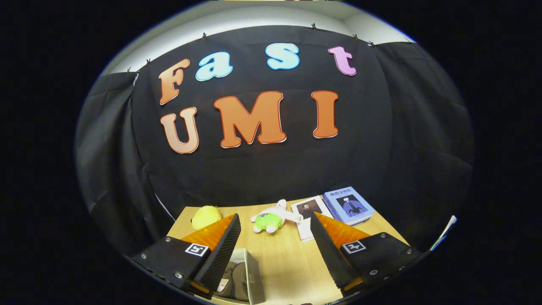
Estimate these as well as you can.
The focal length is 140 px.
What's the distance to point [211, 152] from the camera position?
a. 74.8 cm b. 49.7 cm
a
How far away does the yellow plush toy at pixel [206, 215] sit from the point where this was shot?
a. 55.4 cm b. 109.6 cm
a
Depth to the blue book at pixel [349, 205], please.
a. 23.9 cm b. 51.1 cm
b
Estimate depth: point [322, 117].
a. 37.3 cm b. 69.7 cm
b
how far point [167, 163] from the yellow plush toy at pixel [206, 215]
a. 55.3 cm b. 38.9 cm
a
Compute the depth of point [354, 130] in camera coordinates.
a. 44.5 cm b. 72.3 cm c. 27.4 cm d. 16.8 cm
b
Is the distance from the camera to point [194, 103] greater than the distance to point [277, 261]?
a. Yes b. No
a
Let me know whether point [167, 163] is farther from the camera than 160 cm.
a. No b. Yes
a
